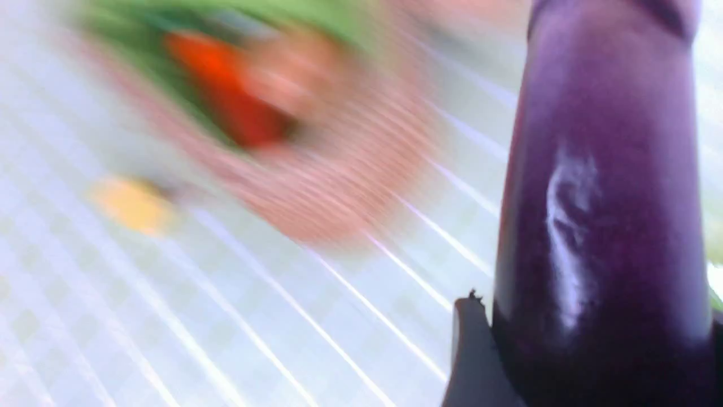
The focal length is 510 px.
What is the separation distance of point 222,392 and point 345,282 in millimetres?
126

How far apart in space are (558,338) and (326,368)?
0.321m

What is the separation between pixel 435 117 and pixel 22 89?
45.8 centimetres

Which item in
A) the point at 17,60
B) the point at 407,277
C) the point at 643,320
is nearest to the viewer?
the point at 643,320

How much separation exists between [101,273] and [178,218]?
0.083 meters

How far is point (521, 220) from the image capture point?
0.302 ft

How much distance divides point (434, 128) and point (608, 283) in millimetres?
361

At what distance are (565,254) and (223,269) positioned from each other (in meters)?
0.384

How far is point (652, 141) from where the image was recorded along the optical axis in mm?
86

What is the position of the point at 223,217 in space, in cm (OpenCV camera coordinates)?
(-13.1, 0.4, 45.3)

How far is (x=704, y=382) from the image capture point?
9.0cm

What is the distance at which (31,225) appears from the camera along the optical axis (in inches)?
19.54

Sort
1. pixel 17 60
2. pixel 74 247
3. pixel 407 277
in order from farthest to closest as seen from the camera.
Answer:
1. pixel 17 60
2. pixel 74 247
3. pixel 407 277

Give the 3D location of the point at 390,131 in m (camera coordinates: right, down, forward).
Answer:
(0.013, -0.062, 0.392)

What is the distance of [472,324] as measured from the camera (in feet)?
0.323

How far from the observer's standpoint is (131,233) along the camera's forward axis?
0.468m

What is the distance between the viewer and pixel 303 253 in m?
0.424

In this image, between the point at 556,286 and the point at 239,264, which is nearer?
the point at 556,286

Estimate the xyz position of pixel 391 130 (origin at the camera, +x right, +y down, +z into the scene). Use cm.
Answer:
(1.5, -6.3, 39.2)

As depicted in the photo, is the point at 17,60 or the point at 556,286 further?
the point at 17,60

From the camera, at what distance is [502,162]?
41.7 centimetres

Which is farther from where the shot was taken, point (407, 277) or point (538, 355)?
point (407, 277)

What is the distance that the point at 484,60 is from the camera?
44.9 cm
